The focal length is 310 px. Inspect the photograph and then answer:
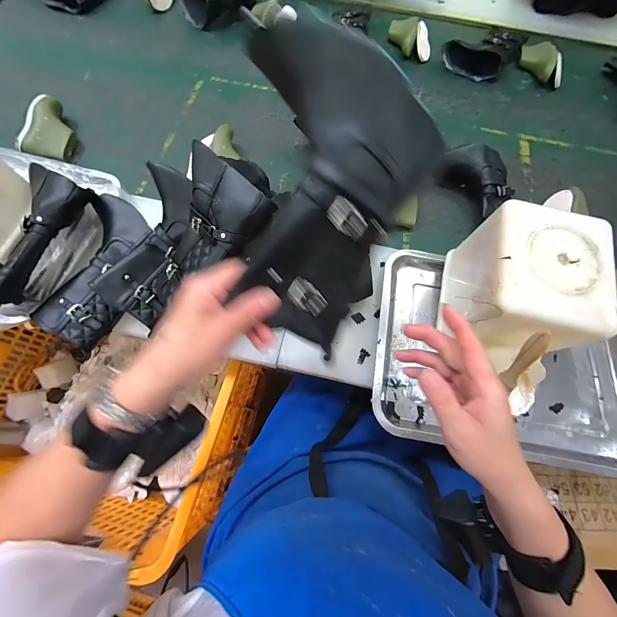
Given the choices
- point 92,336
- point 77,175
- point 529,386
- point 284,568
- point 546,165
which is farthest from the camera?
point 546,165

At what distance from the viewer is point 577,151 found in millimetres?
682

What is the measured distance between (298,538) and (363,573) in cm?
6.0

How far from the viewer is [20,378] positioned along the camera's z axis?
2.626ft

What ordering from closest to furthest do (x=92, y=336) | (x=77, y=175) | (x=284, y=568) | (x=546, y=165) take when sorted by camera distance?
(x=284, y=568)
(x=92, y=336)
(x=77, y=175)
(x=546, y=165)

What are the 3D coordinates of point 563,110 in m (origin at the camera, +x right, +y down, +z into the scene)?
(0.706, -0.548, 0.805)

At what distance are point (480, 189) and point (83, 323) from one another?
0.72 meters

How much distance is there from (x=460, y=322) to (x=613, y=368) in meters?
0.42

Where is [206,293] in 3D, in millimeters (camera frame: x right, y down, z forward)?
(-76, -12, 232)

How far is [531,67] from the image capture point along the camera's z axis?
77.8cm

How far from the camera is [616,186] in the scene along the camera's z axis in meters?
0.66

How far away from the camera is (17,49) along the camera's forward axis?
75.6 centimetres

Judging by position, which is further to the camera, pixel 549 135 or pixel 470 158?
pixel 549 135

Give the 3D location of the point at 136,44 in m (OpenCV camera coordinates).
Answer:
(-0.450, -0.698, 0.793)

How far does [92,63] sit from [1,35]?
252 mm

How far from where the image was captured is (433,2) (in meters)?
0.85

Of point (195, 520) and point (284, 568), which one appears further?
point (195, 520)

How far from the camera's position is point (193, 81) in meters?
0.76

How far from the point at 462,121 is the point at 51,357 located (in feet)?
3.92

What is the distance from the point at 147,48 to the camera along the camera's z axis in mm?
790

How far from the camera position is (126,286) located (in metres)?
0.44

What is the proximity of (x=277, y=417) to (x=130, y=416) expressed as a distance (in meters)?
0.31
